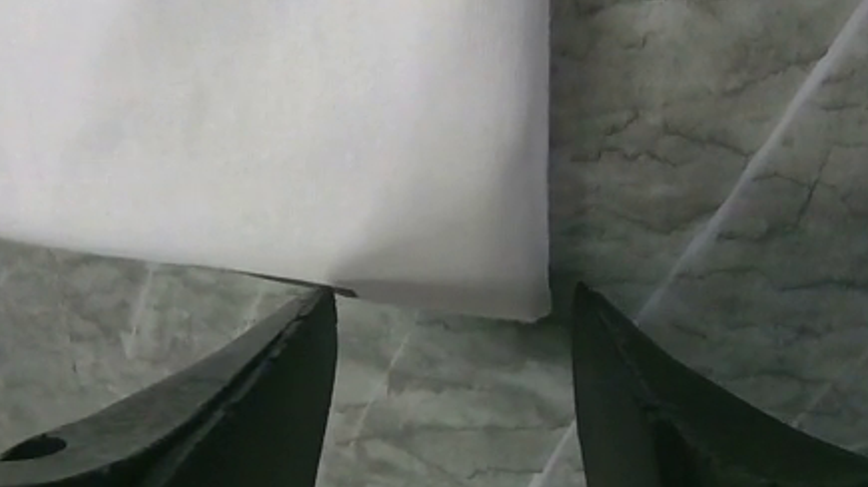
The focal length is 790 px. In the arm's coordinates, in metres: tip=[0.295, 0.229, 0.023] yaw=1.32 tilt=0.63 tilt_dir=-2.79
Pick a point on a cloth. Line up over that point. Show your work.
Cloth: at (190, 0)
Going straight down, the gripper lands at: (450, 308)
Offset right in the picture ≈ -0.037 m
Offset up in the picture ≈ 0.057 m
Picture right, in the arm's axes = (cos(yaw), sin(yaw)) = (cos(1.32), sin(1.32)) = (0.248, 0.969)
Picture up, in the arm's axes = (-sin(yaw), cos(yaw)) = (-0.969, 0.248)
Move = offset right × picture right + offset up × picture up = -0.037 × (0.248, 0.969) + 0.057 × (-0.969, 0.248) = (-0.064, -0.022) m
New position = tip + move = (0.295, 0.229) + (-0.064, -0.022) = (0.231, 0.207) m
Length of the move = √((-0.064)² + (-0.022)²) = 0.068 m
Lined up before the move (within 0.02 m)? 0.068 ≥ 0.02, so no
